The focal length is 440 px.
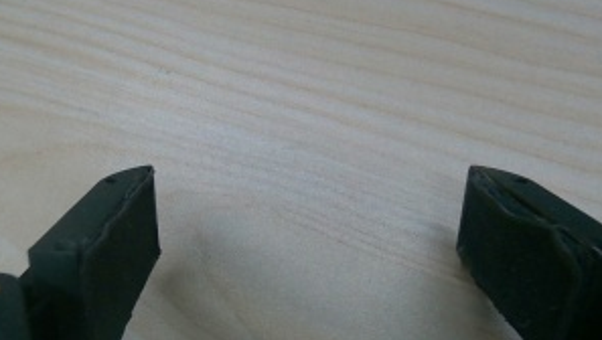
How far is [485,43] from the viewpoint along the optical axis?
0.143 meters

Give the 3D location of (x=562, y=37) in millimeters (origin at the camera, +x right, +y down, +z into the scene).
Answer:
(82, -42, 143)

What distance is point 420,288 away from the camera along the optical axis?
10.5 centimetres

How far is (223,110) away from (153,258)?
0.052 m

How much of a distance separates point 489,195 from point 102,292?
0.221 feet

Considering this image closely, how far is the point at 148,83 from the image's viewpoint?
0.138 m

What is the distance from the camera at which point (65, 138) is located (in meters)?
0.128

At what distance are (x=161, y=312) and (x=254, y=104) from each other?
0.065m

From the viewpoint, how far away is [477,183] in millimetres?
84

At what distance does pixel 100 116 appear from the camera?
132 millimetres

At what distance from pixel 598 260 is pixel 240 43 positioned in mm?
116

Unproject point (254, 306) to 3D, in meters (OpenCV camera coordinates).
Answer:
(-0.011, 0.032, 0.103)

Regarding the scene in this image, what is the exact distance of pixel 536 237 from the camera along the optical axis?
70 mm

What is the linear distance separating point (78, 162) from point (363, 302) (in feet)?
0.290

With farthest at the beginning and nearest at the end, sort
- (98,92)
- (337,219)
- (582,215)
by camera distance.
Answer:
(98,92) > (337,219) > (582,215)

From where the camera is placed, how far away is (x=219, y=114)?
131 mm

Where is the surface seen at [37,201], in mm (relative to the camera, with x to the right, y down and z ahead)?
(-74, 9, 118)

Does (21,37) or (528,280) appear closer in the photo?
(528,280)

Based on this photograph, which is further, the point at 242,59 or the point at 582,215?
the point at 242,59

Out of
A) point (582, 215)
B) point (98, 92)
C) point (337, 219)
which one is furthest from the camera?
point (98, 92)

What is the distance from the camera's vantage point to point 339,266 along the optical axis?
108 millimetres

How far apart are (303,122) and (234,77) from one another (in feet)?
0.092

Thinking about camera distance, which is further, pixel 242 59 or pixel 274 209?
pixel 242 59
